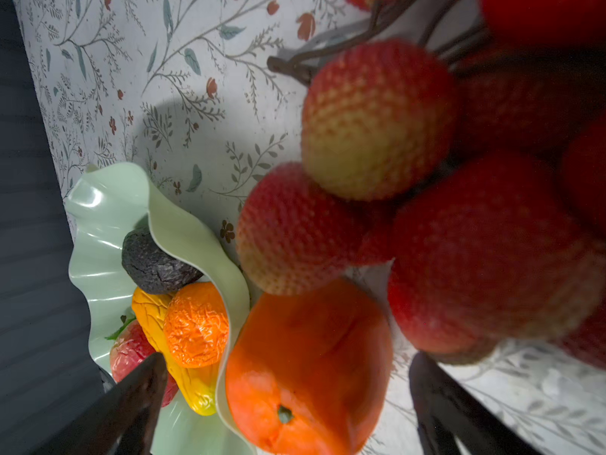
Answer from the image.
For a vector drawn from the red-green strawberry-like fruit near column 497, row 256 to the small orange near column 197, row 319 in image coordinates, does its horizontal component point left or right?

left

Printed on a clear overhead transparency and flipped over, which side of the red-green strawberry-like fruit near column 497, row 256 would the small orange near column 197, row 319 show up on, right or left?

right

